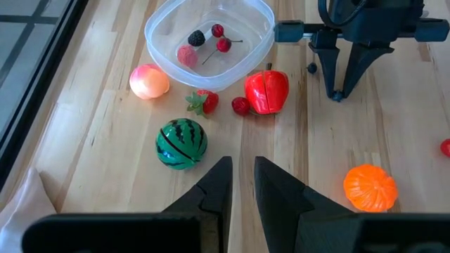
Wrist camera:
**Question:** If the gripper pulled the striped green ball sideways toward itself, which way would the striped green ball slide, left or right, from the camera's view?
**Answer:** right

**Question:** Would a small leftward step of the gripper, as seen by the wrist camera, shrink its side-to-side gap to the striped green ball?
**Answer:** yes

